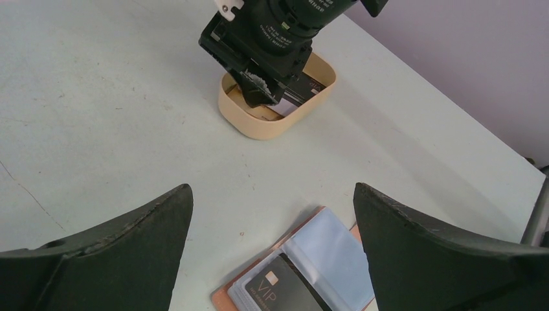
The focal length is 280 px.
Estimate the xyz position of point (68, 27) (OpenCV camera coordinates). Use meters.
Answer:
(-0.291, -0.181, 0.386)

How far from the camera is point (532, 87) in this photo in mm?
522

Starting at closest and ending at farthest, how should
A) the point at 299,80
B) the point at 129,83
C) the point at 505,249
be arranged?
the point at 505,249
the point at 129,83
the point at 299,80

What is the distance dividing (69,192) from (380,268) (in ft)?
0.943

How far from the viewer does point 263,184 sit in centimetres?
33.2

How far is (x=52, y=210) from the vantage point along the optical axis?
254 mm

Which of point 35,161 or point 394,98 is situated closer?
point 35,161

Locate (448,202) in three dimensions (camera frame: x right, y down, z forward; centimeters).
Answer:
(25.0, 6.7, 40.0)

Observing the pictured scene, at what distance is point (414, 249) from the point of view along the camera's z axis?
0.085 metres

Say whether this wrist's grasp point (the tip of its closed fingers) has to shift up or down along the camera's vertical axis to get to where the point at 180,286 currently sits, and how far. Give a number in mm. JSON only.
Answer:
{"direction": "down", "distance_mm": 99}

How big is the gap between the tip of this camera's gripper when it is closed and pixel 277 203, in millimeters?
177

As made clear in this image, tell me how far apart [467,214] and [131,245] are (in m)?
0.449

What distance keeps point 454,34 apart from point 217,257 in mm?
625

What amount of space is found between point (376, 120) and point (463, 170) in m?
0.162

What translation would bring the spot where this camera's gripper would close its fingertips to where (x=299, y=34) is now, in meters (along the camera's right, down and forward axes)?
(0.022, -0.125, 0.093)

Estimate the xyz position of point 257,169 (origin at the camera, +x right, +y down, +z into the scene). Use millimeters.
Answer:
(-22, 16, 342)

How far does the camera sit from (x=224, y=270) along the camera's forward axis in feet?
0.872

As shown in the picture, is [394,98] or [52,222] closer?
[52,222]

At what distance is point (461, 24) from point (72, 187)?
702 millimetres

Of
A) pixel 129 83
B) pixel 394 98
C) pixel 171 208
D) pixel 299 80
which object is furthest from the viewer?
pixel 394 98

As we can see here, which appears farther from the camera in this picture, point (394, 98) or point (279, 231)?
point (394, 98)

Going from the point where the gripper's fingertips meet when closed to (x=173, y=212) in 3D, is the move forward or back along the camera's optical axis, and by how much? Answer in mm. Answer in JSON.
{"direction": "back", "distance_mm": 29}

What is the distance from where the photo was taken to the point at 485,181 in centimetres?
45.2

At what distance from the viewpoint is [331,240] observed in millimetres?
294

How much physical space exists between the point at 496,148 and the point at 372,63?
0.281 metres

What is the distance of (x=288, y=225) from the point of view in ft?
1.020

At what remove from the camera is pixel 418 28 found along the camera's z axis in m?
0.610
